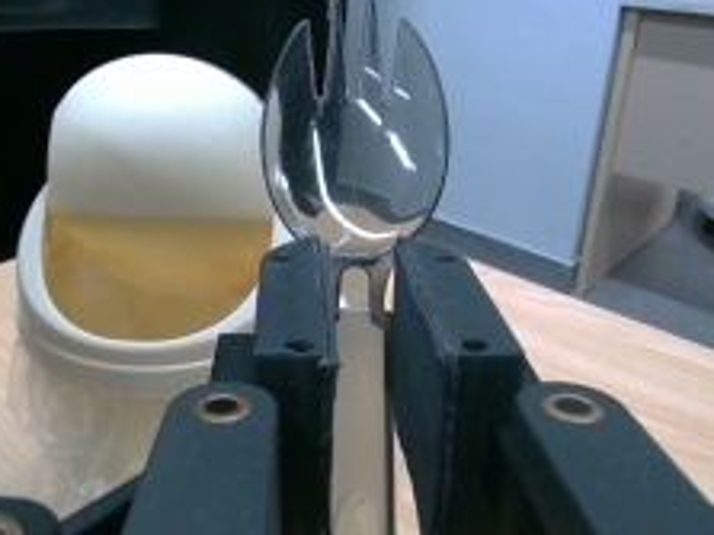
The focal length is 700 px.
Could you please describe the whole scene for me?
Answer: A dark gripper is holding a clear, spork-like utensil upright in the middle of the view. To the left, a white container with a raised lid and a tan inside stands on a light wood-grain surface. Behind them are a pale blue panel, a dark area and a grey floor.
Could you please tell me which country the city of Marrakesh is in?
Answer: Morocco
Give the 3D distance separating the small bin at pixel (158, 245) and the spot at (677, 161). Use millimetres.
Answer: 1453 millimeters
Would the small bin at pixel (158, 245) be farther from the viewpoint than the spot at (398, 363)?
Answer: yes
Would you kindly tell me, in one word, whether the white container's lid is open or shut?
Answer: Open
depth of the spot at (677, 161)
Use millimetres.
Answer: 1504 millimeters
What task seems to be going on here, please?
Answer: Gripping a clear plastic utensil
